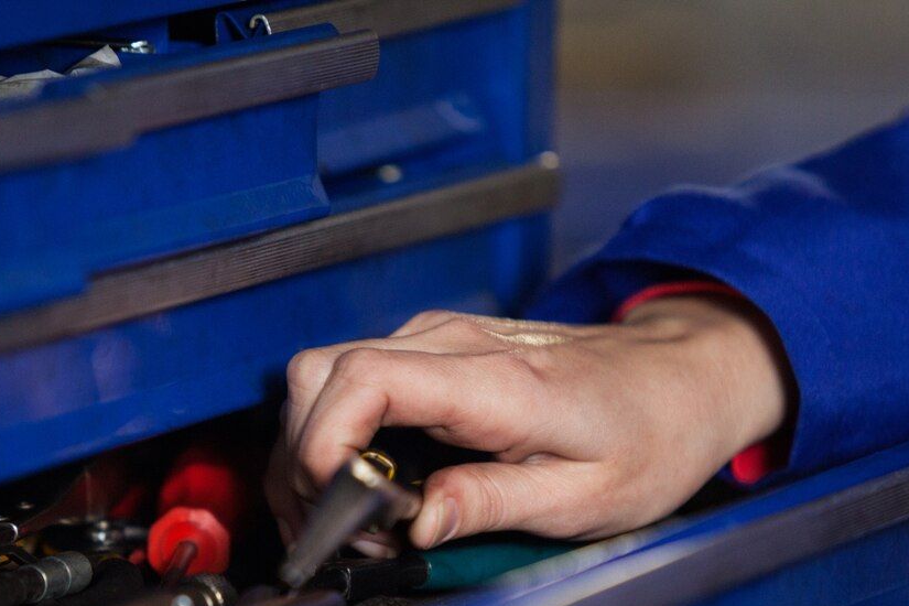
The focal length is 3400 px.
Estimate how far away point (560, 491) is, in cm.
164.7
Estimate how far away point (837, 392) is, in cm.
178.7
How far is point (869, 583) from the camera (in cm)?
171.1
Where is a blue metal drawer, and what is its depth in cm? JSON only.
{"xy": [47, 371], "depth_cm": 150.3}
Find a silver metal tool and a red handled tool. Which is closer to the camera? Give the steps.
Silver metal tool: pixel (349, 513), depth ≈ 147.8 cm
Red handled tool: pixel (197, 513), depth ≈ 170.1 cm
Compare the depths: 147.8 < 170.1
Answer: silver metal tool
